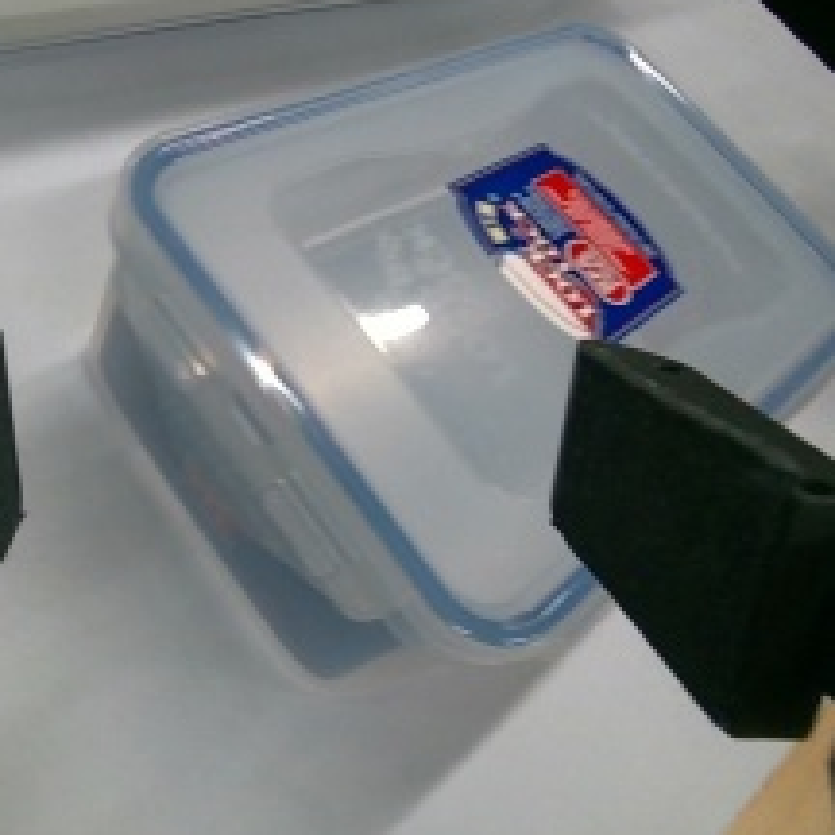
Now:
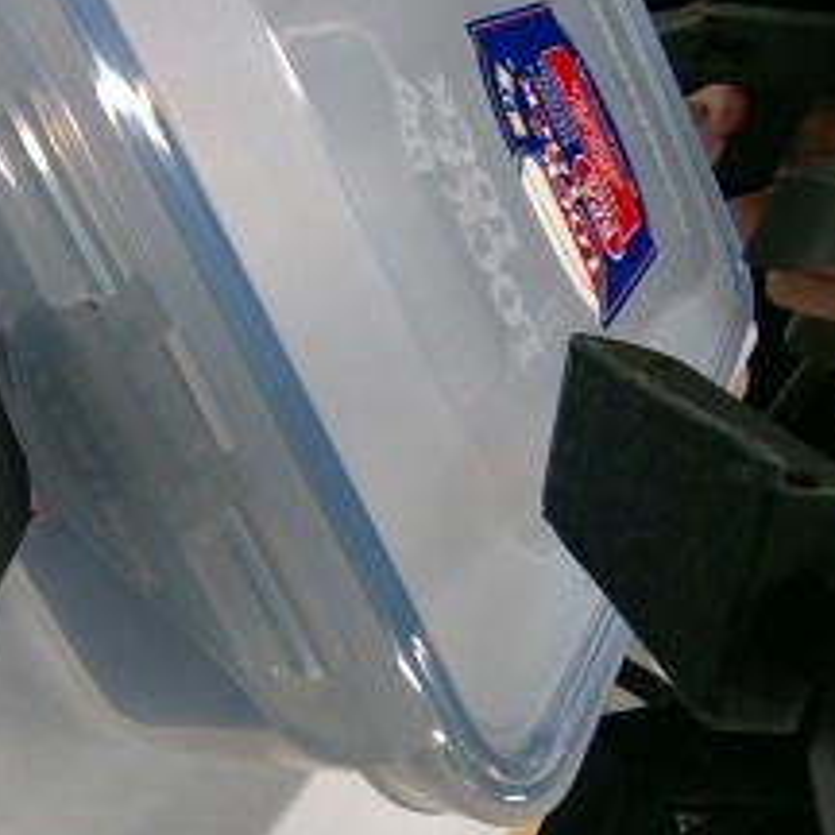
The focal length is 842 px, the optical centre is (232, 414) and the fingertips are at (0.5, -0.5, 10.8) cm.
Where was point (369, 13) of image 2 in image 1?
[365, 209]
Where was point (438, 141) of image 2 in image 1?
[418, 262]
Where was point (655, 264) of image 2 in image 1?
[681, 301]
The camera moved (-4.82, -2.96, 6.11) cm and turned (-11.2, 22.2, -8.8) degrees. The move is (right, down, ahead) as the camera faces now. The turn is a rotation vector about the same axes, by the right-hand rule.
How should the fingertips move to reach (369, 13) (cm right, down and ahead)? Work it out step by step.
Match in image 1: (365, 209)
Lens distortion: small
With the camera's turn undone = (365, 209) rotated by (11.2, -22.2, 8.8) degrees = (79, 19)
Shift in x = 79 - 369 = -290 px
Pixels from centre = 79 - 232 = -153 px
Depth = (focal length * move right - pixels from centre * move ahead) / shift = (842 * (-4.82) - (-153) * 6.11) / (-290) = (-4058.44 - (-934.83)) / (-290) = -3123.61 / (-290) = 10.8 cm
Right of the camera = (x - centre x) * depth / focal length = (369 - 232) * 10.8 / 842 = 1.8 cm
Down from the camera = (y - centre y) * depth / focal length = (13 - 414) * 10.8 / 842 = -5.1 cm
Offset = (right, down, depth) - fingertips = (1.8, -5.1, 10.8) - (0.5, -0.5, 10.8) = (1.3, -4.6, 0.0) cm
Between the fingers? no
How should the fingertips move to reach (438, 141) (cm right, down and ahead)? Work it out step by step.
Match in image 1: (418, 262)
Lens distortion: small
With the camera's turn undone = (418, 262) rotated by (11.2, -22.2, 8.8) degrees = (124, 92)
Shift in x = 124 - 438 = -314 px
Pixels from centre = 124 - 232 = -108 px
Depth = (focal length * move right - pixels from centre * move ahead) / shift = (842 * (-4.82) - (-108) * 6.11) / (-314) = (-4058.44 - (-659.88)) / (-314) = -3398.56 / (-314) = 10.8 cm
Right of the camera = (x - centre x) * depth / focal length = (438 - 232) * 10.8 / 842 = 2.6 cm
Down from the camera = (y - centre y) * depth / focal length = (141 - 414) * 10.8 / 842 = -3.5 cm
Offset = (right, down, depth) - fingertips = (2.6, -3.5, 10.8) - (0.5, -0.5, 10.8) = (2.1, -3.0, 0.0) cm
Between the fingers? no
